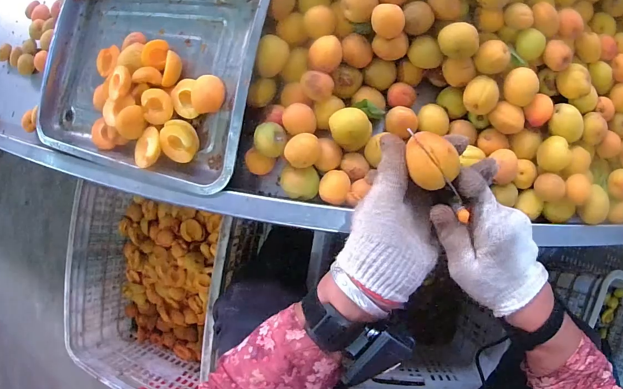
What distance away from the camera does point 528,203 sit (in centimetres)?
33.6

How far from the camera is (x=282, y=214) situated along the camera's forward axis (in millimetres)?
347

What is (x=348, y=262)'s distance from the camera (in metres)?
0.262

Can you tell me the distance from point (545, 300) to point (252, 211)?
297 millimetres

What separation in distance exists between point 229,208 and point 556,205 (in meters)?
0.369

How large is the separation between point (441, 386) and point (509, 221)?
0.432 m

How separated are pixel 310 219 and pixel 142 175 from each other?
199 mm

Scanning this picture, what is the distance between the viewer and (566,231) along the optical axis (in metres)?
0.325

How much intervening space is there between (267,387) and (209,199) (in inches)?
7.78

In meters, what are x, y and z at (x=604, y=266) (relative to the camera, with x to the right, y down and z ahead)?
(0.809, 0.252, 0.694)

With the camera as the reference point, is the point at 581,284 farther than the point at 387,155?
Yes

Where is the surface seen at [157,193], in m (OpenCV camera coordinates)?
(-0.177, 0.004, 0.364)

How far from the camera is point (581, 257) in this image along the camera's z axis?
2.378ft

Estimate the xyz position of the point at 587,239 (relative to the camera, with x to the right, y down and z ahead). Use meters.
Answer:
(0.334, 0.073, 0.320)

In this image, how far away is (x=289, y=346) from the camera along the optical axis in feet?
0.893

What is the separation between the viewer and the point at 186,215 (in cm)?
72.5

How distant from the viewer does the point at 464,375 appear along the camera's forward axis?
1.800 ft

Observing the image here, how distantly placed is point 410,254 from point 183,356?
0.760 meters

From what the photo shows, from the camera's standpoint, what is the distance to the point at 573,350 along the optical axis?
0.779 ft

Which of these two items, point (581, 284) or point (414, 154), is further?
point (581, 284)
